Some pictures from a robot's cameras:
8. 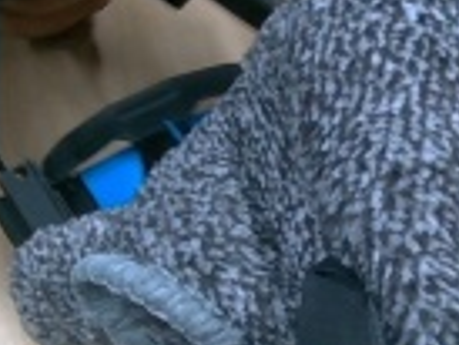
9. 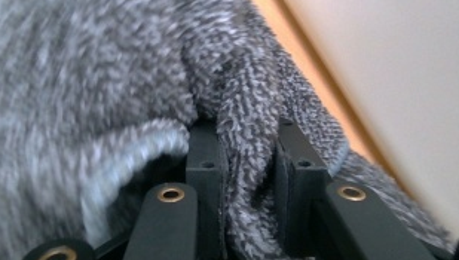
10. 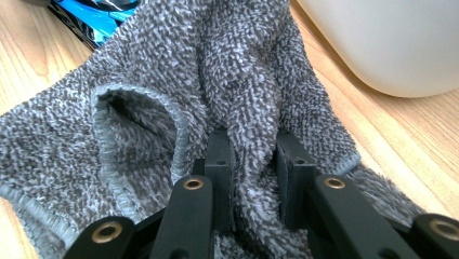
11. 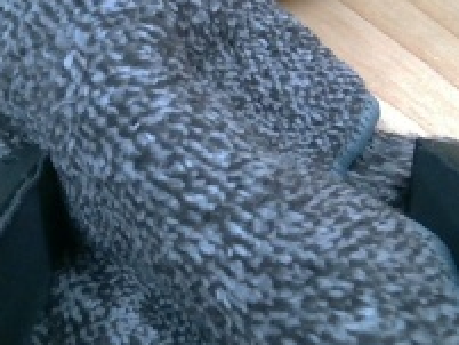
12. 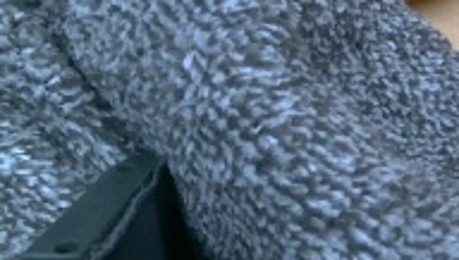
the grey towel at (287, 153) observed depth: 0.07 m
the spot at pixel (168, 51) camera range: 0.08 m
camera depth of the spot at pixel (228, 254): 0.07 m
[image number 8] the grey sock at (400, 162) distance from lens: 0.10 m
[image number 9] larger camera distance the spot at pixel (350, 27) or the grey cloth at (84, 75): The spot at pixel (350, 27)
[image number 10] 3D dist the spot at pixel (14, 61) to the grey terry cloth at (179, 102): 0.12 m
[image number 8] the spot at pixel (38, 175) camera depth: 0.19 m
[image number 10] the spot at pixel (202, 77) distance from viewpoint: 0.09 m
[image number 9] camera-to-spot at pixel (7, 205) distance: 0.07 m
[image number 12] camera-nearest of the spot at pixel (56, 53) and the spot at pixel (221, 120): The spot at pixel (221, 120)
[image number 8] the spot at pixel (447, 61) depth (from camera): 0.11 m
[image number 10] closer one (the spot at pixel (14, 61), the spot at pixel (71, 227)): The spot at pixel (71, 227)
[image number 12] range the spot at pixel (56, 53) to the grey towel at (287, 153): 0.05 m
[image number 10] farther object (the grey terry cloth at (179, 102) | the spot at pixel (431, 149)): The spot at pixel (431, 149)
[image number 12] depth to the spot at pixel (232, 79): 0.07 m
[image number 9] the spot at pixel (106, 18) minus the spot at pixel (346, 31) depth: -0.09 m
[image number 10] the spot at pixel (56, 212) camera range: 0.08 m
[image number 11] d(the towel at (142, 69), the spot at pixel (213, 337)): 0.04 m
